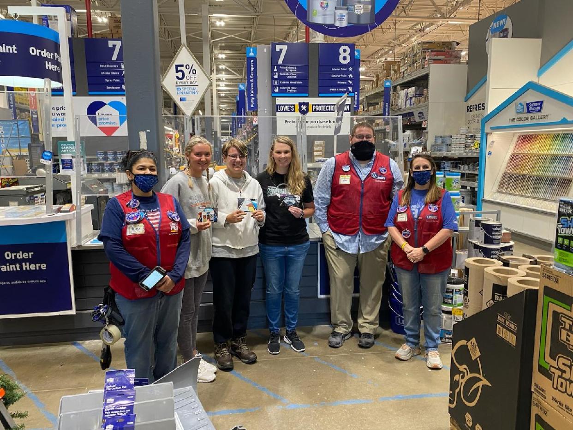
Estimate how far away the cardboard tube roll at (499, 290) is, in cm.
172.8
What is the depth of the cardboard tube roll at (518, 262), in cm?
199.6
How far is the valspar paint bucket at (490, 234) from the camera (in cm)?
325.6
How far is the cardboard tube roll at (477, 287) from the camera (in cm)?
189.2
